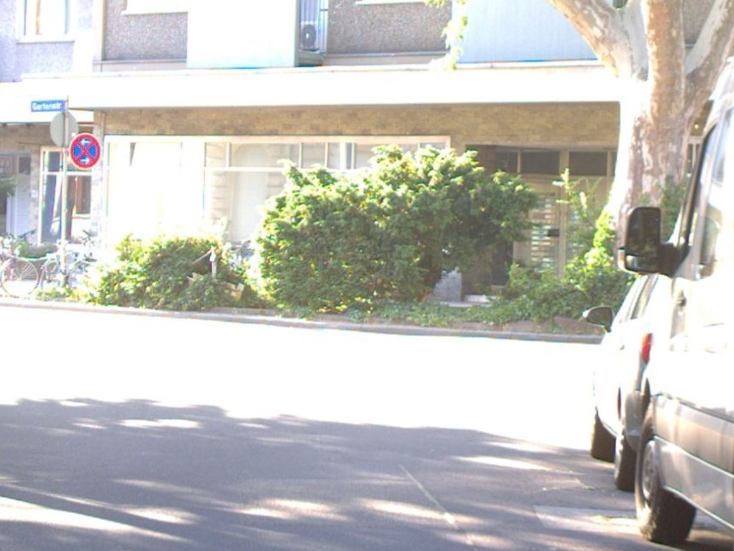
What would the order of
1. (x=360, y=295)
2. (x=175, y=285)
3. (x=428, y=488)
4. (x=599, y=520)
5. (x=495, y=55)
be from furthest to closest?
(x=495, y=55) → (x=175, y=285) → (x=360, y=295) → (x=428, y=488) → (x=599, y=520)

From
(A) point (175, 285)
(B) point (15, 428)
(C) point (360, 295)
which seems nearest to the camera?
(B) point (15, 428)

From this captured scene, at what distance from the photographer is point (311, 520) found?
50.6 feet

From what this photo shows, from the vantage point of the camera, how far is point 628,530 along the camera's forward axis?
1548cm

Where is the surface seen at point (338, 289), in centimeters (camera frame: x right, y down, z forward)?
(-41, 21, 4335)

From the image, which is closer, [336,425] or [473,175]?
[336,425]

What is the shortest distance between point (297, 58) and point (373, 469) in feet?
120

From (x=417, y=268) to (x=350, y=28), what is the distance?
13.8 meters

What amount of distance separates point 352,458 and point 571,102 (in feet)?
105

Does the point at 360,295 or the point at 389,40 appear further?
the point at 389,40

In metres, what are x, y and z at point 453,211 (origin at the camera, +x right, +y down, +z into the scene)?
(1.23, -0.90, 42.12)

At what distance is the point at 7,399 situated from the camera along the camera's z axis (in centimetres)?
2447

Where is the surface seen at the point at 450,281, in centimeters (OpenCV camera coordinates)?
(124, 8, 4379)

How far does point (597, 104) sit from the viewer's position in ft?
166

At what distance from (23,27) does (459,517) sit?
56.6 m

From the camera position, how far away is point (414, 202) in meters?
42.0

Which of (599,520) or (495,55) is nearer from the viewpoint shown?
(599,520)

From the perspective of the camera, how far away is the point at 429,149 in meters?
44.7

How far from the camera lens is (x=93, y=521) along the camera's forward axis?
49.7ft

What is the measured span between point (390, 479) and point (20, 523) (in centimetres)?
367

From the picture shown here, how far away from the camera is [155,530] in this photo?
14.8 m

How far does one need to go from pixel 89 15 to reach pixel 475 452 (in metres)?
50.6

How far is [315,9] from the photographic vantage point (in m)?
54.6
